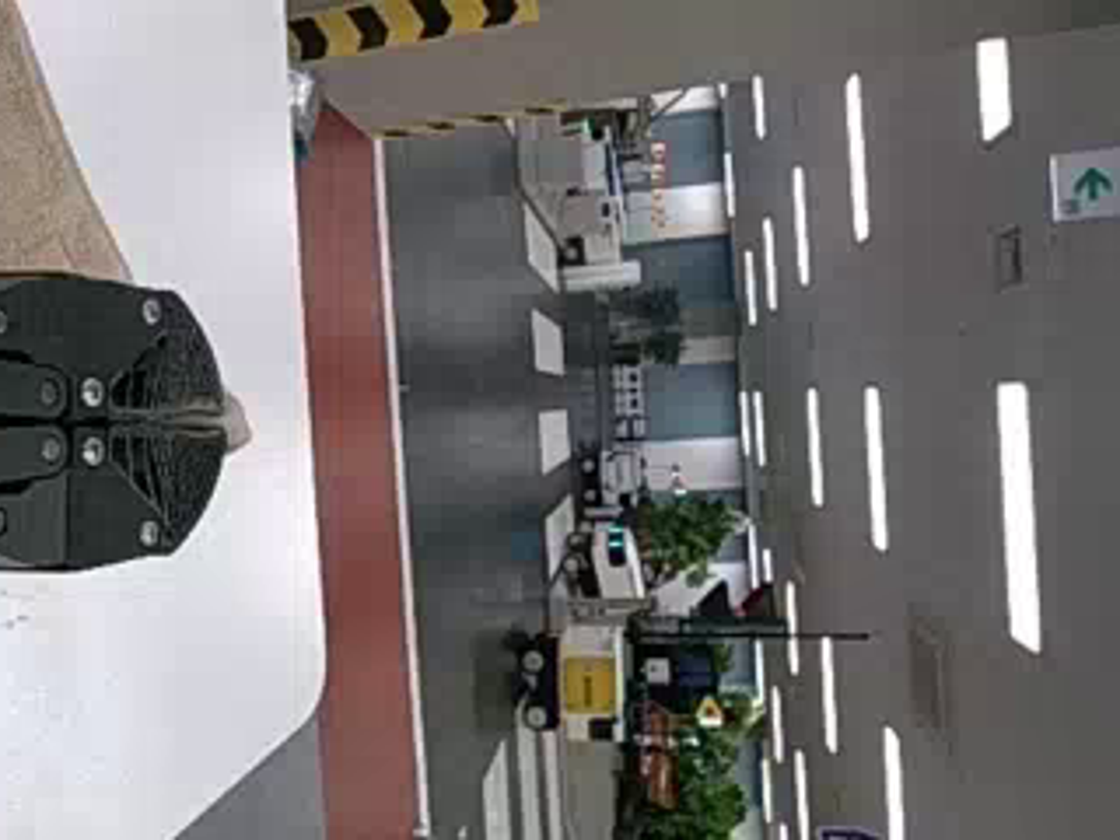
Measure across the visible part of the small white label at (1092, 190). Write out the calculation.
True size ≈ 23.7 cm
Edges: (1088, 150), (1095, 220)
Apparent size = √((1095 − 1088)² + (220 − 150)²) = 70 px
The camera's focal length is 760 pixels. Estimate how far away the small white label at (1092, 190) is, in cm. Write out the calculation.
Distance from the camera = focal length × true size / apparent size = 760 × 23.7 / 70 = 257.3 cm
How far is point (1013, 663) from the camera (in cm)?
374.3
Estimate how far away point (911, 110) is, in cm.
471.0
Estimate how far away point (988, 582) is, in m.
4.015
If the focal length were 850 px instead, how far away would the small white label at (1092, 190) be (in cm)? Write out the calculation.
Distance from the camera = focal length × true size / apparent size = 850 × 23.7 / 70 = 287.8 cm
